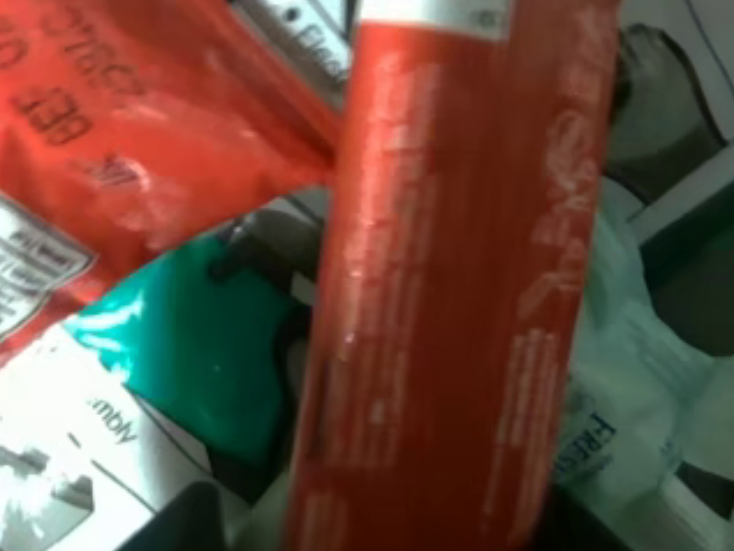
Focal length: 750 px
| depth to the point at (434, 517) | 6.8 centimeters |
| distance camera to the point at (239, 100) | 7.3 centimeters |
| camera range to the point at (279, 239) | 9.1 centimeters |
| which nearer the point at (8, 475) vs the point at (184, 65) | the point at (184, 65) |
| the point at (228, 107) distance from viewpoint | 7.2 centimeters |
